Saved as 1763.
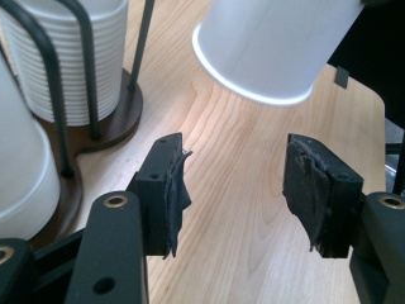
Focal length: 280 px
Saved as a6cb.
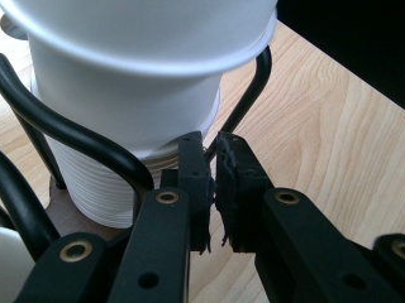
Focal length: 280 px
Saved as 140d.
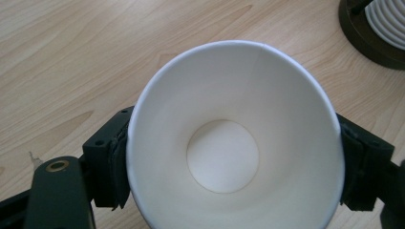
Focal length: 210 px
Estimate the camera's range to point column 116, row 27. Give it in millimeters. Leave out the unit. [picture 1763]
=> 172
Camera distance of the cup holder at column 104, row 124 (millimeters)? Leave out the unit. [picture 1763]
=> 232
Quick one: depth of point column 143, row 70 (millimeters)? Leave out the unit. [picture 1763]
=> 297
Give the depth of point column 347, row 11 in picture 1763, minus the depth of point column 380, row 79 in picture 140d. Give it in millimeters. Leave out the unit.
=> -76
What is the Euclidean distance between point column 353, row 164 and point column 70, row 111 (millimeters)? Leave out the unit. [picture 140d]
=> 183
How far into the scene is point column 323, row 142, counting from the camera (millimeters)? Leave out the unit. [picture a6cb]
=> 275
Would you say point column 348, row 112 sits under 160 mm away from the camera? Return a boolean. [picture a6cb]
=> False
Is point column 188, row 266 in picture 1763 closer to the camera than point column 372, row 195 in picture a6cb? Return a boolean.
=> True
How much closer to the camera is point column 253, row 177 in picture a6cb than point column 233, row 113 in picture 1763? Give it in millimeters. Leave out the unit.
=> 229
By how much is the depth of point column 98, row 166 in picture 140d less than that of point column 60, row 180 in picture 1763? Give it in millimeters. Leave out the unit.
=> 131
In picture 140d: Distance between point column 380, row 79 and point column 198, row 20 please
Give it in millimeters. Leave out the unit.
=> 176
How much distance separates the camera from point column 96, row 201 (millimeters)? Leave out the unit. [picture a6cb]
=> 129
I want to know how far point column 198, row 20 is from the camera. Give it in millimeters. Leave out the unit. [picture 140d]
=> 195
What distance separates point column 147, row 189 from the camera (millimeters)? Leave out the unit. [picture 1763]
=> 74
